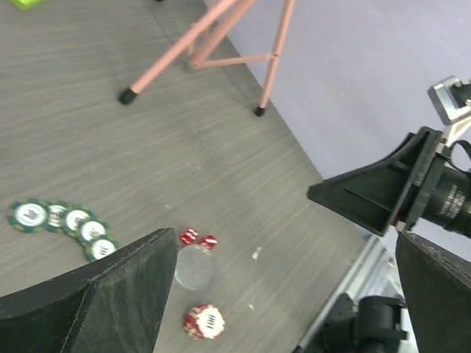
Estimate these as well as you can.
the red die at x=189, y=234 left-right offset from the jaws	Left by 0.141m.
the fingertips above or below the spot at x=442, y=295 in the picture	Above.
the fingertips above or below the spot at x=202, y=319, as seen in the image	Above.
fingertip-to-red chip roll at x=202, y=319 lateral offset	Left by 0.110m.
